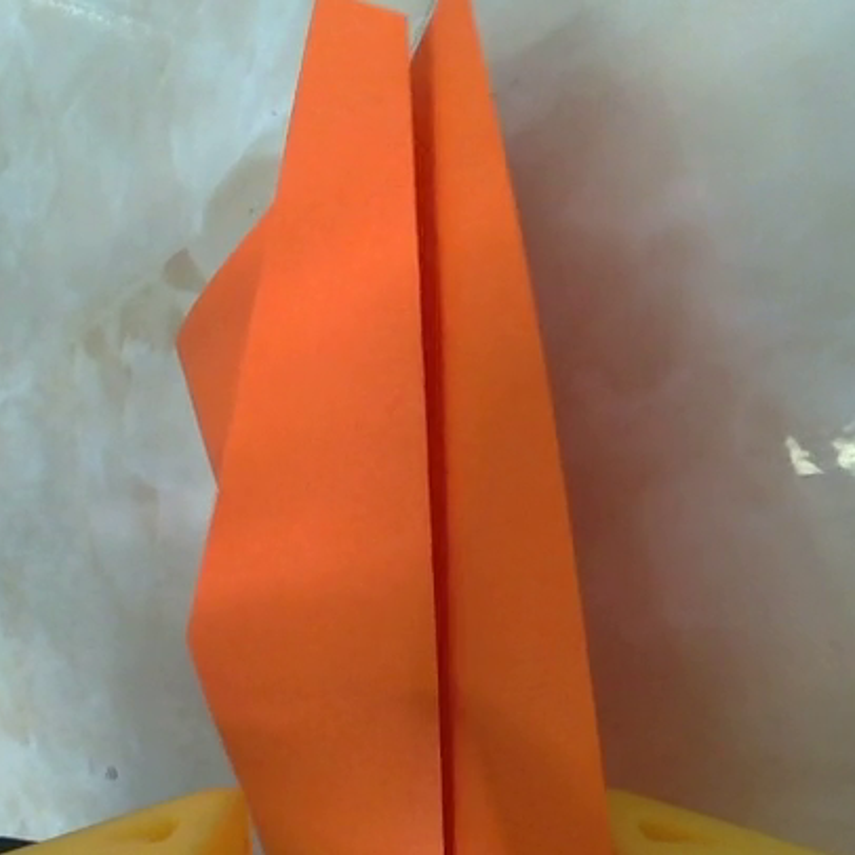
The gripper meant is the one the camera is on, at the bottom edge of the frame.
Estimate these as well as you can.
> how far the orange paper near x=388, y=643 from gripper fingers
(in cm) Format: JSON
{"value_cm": 3.2}
